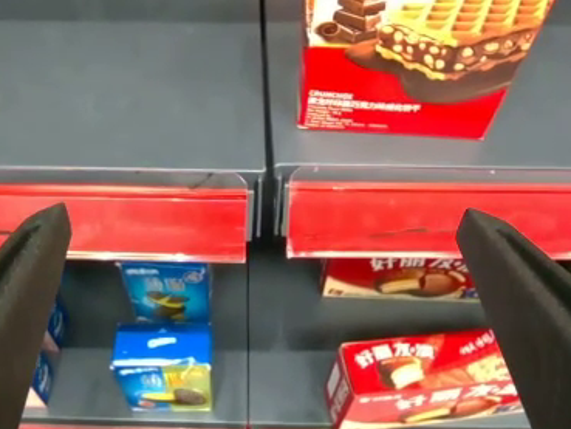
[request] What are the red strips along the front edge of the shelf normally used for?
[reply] Holding price labels
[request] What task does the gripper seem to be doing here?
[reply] Picking or stocking items on store shelves
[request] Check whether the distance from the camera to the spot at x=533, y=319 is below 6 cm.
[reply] No.
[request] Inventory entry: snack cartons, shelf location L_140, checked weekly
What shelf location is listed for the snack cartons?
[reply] The snack cartons are listed at shelf location L_140.
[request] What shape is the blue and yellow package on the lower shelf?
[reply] Rectangular box
